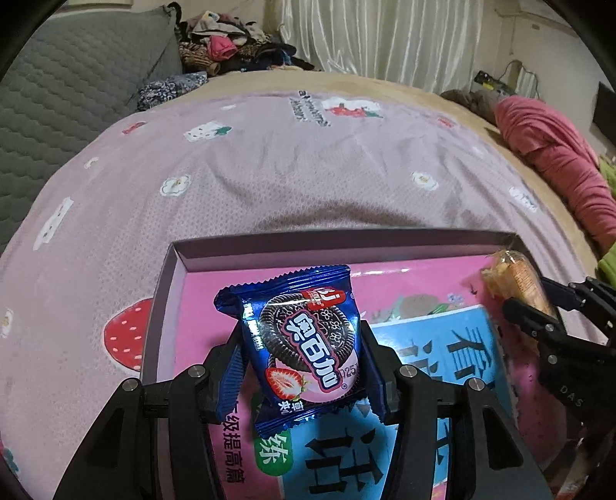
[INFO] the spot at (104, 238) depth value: 168 mm.
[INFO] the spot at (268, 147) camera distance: 260 mm.
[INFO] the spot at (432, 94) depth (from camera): 924 mm.
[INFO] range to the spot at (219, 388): 68 mm.
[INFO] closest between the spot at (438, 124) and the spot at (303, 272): The spot at (303, 272).
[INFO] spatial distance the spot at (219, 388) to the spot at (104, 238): 202 mm.
